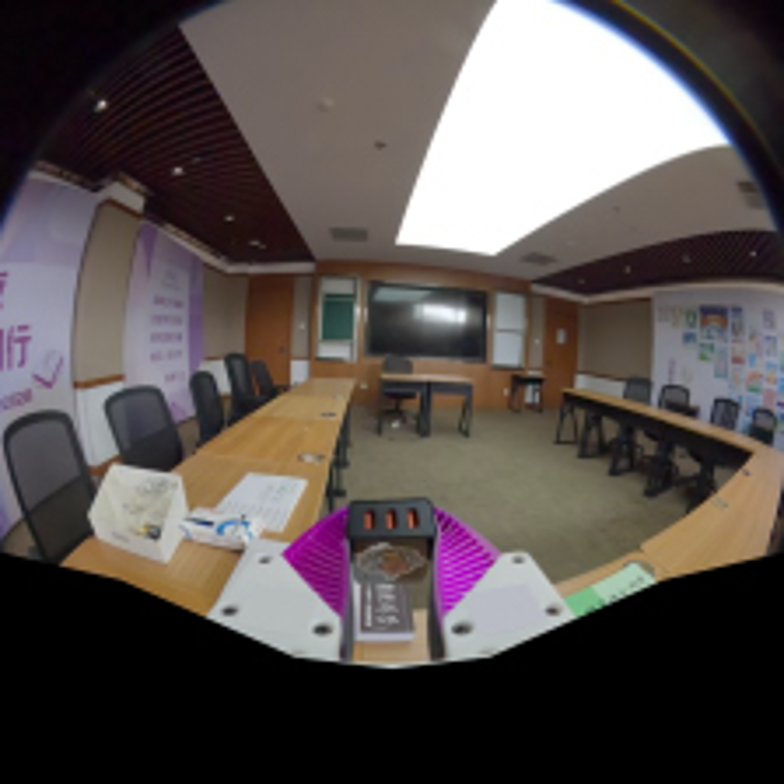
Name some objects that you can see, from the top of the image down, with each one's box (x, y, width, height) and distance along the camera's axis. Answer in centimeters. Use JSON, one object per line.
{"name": "purple wall poster", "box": [122, 224, 81, 196], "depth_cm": 301.9}
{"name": "wooden door", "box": [245, 276, 49, 109], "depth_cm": 535.9}
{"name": "black television screen", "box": [364, 280, 122, 80], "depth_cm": 557.2}
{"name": "wooden door", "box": [542, 298, 39, 108], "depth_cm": 604.4}
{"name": "black mesh chair", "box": [224, 354, 46, 70], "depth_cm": 220.3}
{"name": "black mesh chair", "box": [382, 354, 34, 70], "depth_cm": 489.8}
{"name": "black mesh chair", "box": [248, 360, 42, 39], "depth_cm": 304.8}
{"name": "black mesh chair", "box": [189, 371, 35, 77], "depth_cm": 165.8}
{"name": "black mesh chair", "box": [609, 378, 45, 98], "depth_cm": 286.5}
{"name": "black mesh chair", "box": [105, 385, 77, 87], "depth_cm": 106.5}
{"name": "white paper sheet", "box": [217, 472, 91, 60], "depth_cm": 68.2}
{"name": "white and blue packet", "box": [178, 508, 84, 42], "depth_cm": 47.9}

